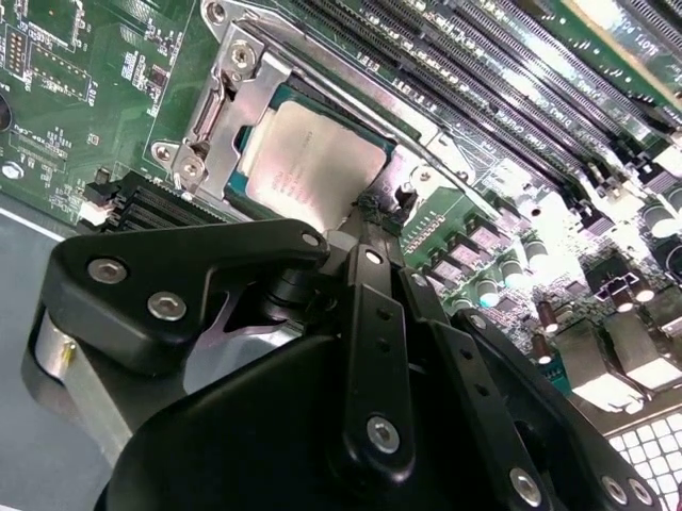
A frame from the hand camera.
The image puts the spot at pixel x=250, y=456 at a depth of 5.9 cm.
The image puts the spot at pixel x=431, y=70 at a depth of 12.5 cm.
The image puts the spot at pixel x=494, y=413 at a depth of 7.7 cm.
